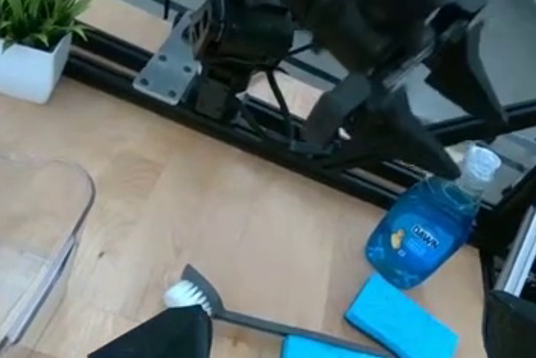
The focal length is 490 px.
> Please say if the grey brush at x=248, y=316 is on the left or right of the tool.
left
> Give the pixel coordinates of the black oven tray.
not in the image
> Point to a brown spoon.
not in view
